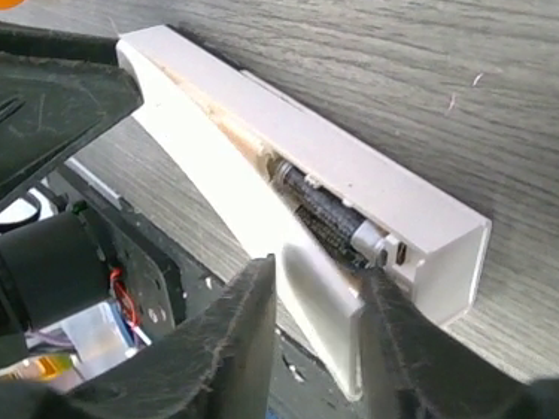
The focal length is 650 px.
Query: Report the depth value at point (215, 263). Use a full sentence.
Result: Relative to the camera, point (215, 263) sits at a depth of 11.8 inches.
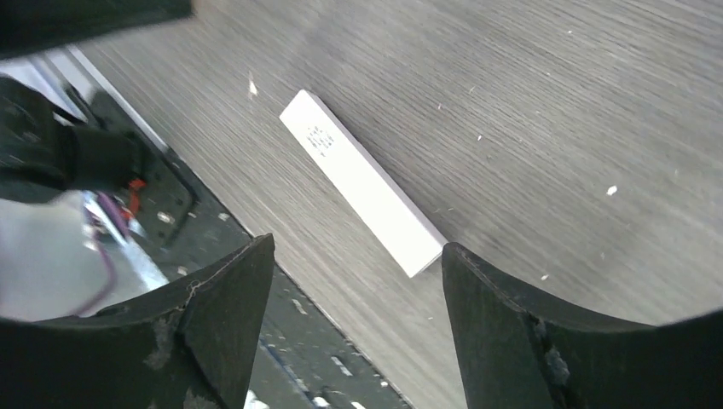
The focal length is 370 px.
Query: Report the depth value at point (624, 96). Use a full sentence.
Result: Relative to the camera, point (624, 96) sits at a depth of 8.1 inches.
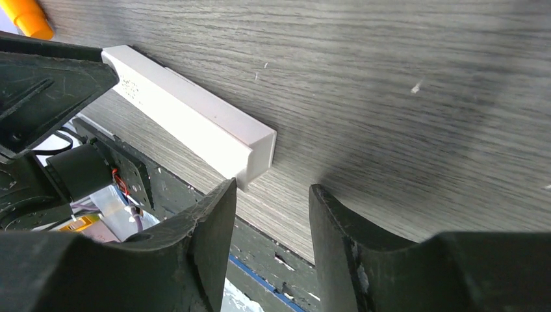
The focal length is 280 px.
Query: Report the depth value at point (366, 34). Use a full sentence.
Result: Relative to the camera, point (366, 34) sits at a depth of 4.0 inches.
